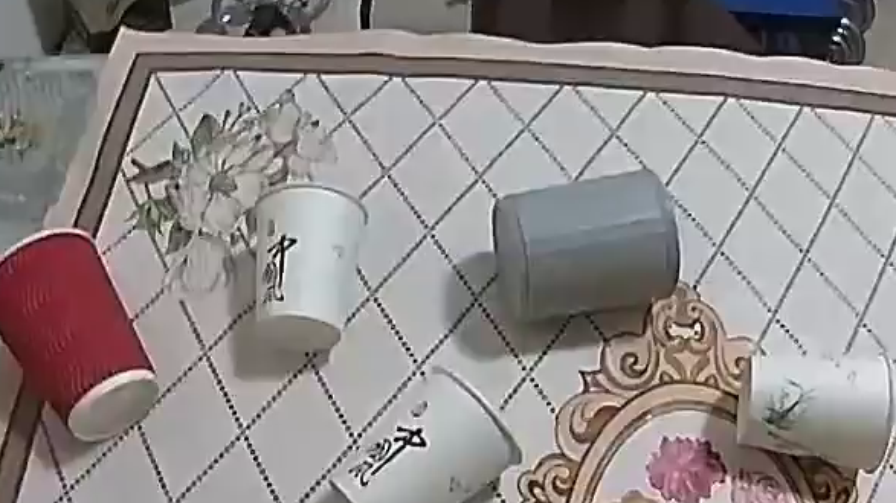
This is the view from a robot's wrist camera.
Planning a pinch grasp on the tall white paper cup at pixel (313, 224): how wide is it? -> 0.059 meters.
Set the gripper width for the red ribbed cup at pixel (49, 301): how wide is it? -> 0.072 meters.
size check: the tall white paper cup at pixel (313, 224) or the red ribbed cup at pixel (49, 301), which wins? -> The red ribbed cup.
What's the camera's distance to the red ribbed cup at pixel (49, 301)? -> 0.523 meters.
